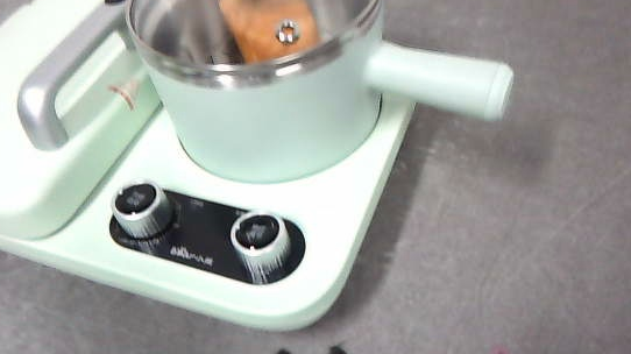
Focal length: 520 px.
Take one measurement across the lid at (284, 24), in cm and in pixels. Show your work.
Real size ~ 14.5 cm
Edge pixels: (129, 24), (371, 24)
Size in pixels = 371 - 129 = 242 px
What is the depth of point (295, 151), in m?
0.33
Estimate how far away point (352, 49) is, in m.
0.30
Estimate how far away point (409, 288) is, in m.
0.36
